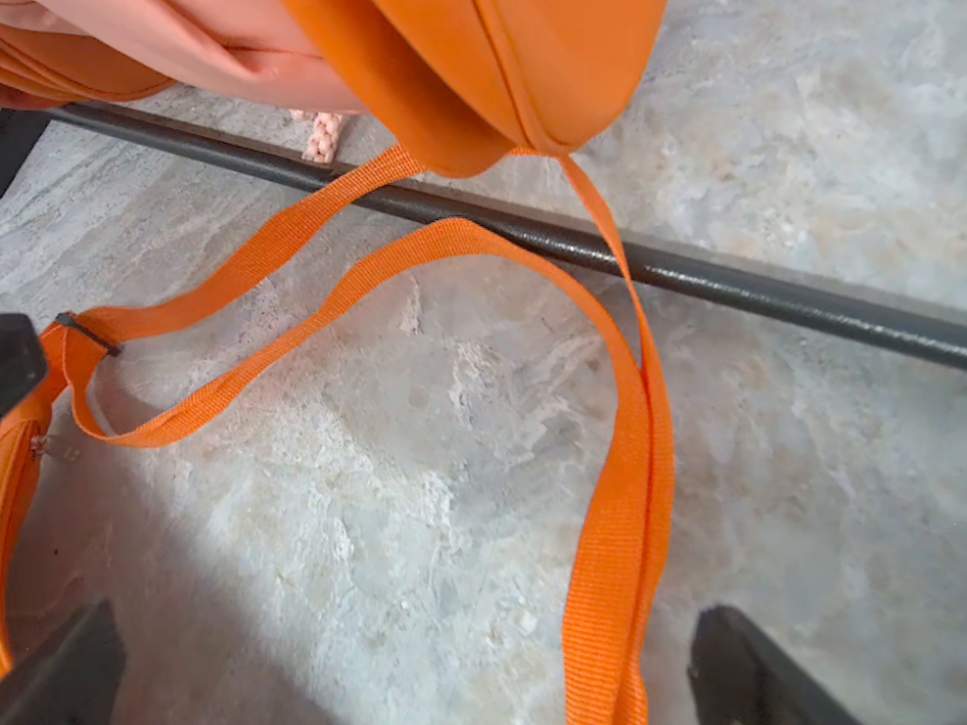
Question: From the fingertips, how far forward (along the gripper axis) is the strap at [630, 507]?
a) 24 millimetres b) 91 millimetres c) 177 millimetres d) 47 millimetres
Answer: b) 91 millimetres

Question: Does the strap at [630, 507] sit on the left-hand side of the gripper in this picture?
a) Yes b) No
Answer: b) No

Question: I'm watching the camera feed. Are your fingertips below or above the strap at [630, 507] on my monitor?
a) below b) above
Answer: a) below

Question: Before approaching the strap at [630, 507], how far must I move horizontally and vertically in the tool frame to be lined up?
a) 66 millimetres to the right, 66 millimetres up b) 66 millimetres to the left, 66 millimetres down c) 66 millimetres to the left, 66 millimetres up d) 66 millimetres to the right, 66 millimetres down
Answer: d) 66 millimetres to the right, 66 millimetres down

